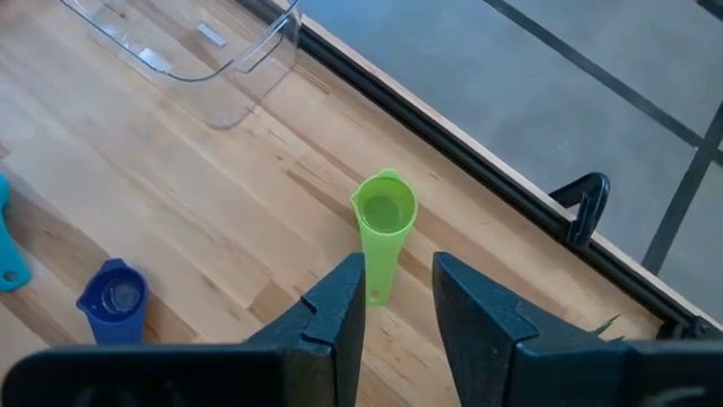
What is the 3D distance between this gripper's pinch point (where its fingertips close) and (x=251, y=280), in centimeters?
30.3

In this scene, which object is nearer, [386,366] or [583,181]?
[386,366]

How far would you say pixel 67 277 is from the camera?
13.90 inches

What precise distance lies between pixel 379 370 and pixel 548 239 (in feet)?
0.813

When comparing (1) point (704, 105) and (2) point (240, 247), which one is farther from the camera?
(1) point (704, 105)

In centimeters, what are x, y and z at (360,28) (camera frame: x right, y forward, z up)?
(-3.2, 157.9, 75.8)

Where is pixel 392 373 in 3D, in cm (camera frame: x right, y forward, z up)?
(2.4, 36.8, -17.1)

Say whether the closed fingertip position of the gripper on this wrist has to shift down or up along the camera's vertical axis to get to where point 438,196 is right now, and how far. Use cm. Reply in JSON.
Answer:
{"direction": "up", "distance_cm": 2.8}

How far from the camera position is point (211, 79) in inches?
17.25

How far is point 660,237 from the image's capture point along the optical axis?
1.461 metres

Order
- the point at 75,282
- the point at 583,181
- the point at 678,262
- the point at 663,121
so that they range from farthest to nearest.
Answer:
the point at 663,121 > the point at 678,262 > the point at 583,181 > the point at 75,282

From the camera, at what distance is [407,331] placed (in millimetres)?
382

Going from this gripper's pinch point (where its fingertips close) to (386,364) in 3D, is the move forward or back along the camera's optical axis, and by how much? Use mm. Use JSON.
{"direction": "forward", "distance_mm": 261}

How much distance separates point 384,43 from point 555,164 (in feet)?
2.877

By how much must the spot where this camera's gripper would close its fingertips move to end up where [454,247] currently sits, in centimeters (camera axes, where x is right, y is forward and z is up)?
(8.8, 30.7, -3.0)

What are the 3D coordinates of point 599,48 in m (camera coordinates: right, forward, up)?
(1.097, 1.722, 0.741)

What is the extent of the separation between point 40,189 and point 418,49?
1484 mm

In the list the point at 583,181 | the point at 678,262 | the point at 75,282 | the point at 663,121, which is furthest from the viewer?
the point at 663,121

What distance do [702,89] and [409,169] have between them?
6.823 ft

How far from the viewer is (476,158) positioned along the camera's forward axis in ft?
1.437

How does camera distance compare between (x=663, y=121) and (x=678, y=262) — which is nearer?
(x=678, y=262)

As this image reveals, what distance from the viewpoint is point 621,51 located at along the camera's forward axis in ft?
5.697

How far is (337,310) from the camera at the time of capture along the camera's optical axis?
2.70 inches

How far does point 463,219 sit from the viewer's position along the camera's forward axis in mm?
426

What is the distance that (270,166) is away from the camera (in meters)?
0.415

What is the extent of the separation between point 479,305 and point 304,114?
15.83 inches

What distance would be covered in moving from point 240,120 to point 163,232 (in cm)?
15.0
